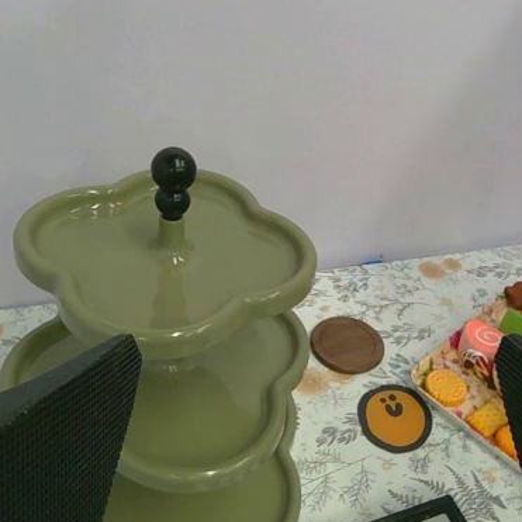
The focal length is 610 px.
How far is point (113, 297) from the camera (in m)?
0.38
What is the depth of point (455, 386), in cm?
69.2
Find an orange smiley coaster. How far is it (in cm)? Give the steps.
Location: (394, 412)
Opposite edges: (359, 419), (431, 419)
Apparent span = 431 - 359 = 72 px
True span ≈ 8.0 cm
Depth = focal length × true span / apparent span = 610 × 8.0 / 72 = 67.8 cm
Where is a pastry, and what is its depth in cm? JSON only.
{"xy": [443, 382], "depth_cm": 69.3}
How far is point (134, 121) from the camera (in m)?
0.60
